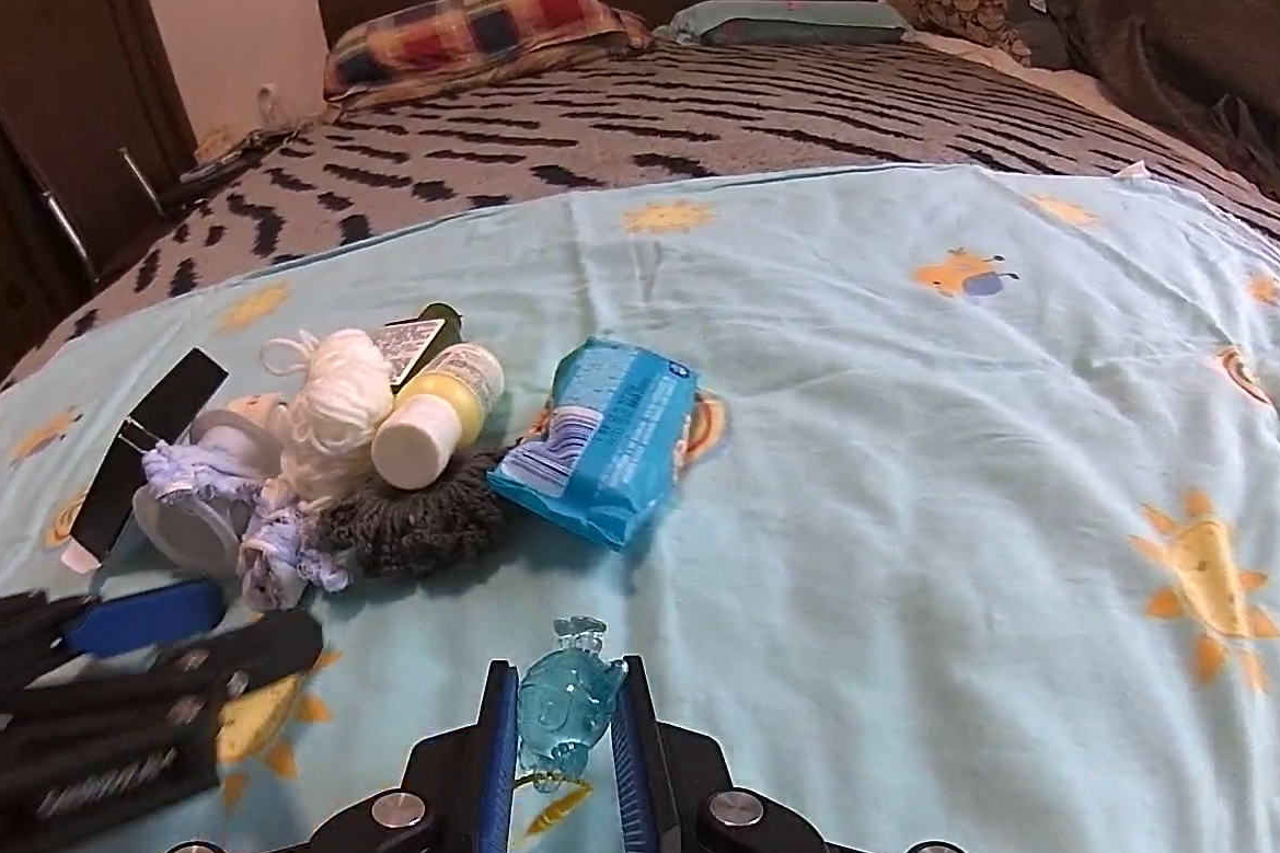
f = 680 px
Turning the image 90 degrees counterclockwise, in which half would the white cap at [415, 444] land, bottom or top?
(A) bottom
(B) top
Answer: A
To slide the white cap at [415, 444] toward the centre of the photo, which side of it should you push on, right or left?
(A) left
(B) right
Answer: A
